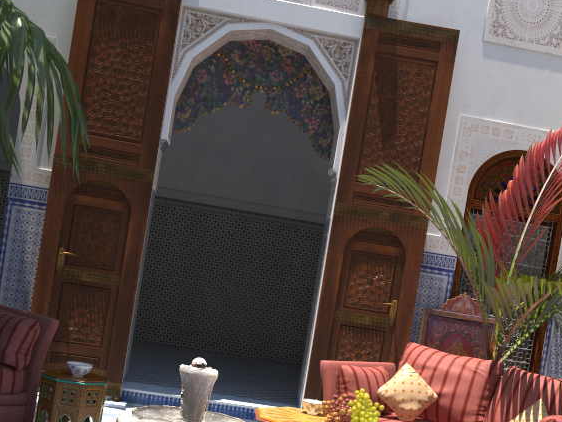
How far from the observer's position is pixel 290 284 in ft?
26.5

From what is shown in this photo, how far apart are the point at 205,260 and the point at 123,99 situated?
3041 mm

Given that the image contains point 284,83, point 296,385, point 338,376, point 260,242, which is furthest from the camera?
point 260,242

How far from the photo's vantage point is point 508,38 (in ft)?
18.0

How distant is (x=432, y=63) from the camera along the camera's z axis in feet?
17.5

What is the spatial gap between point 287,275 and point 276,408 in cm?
419

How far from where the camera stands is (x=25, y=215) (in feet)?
17.1

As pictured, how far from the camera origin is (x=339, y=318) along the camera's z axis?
5.25m

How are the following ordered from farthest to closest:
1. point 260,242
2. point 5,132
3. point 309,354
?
point 260,242, point 309,354, point 5,132

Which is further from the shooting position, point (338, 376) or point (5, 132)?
point (5, 132)

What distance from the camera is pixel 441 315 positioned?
5267 mm

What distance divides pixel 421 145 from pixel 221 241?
3.15 meters

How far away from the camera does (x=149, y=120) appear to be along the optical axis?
522cm

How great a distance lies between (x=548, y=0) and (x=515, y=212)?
5.50 feet

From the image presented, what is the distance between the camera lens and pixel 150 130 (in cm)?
522

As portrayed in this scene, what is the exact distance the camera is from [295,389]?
20.7ft

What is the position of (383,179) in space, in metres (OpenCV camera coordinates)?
(0.57, -0.17, 4.89)

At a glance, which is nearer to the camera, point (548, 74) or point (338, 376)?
point (338, 376)

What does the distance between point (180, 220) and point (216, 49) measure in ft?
8.92

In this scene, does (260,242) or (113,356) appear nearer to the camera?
(113,356)

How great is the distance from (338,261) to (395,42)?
1.35m

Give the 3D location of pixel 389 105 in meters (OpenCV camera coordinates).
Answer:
(0.65, -0.63, 5.32)

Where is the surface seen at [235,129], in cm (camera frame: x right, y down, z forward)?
(-41, -73, 811)
